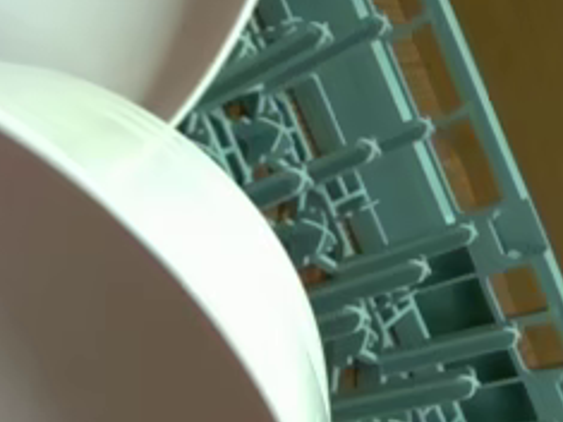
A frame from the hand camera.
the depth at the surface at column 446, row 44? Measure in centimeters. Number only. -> 38.5
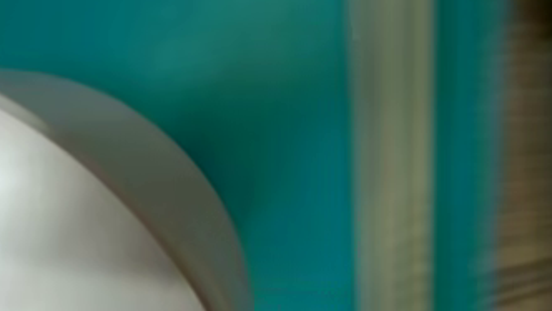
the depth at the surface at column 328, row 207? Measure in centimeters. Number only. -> 17.4
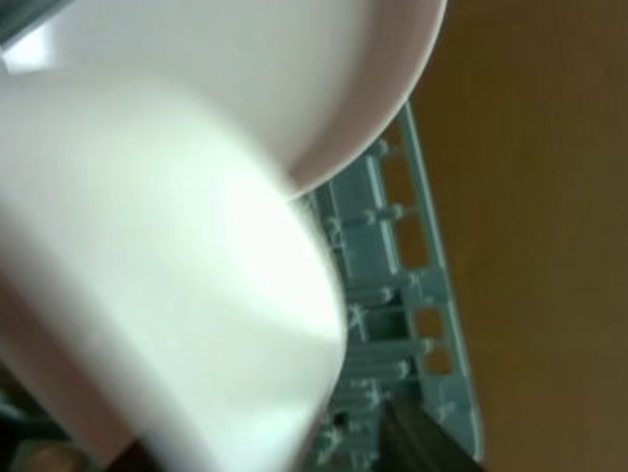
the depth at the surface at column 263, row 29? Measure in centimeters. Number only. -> 20.5
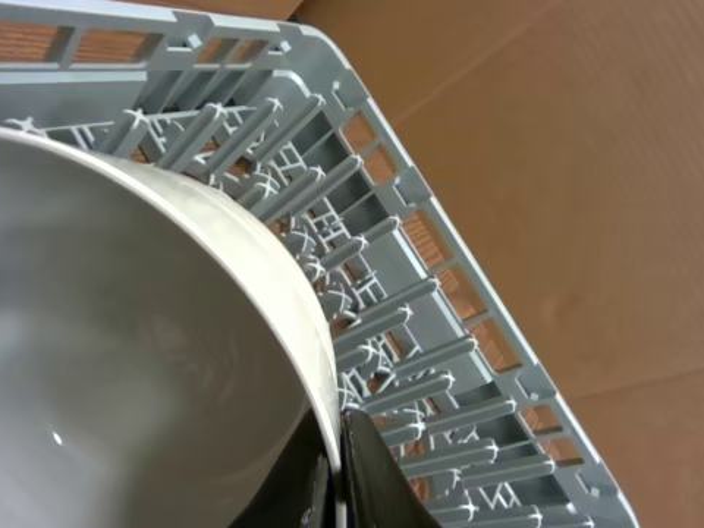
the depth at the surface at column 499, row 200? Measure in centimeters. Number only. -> 51.8
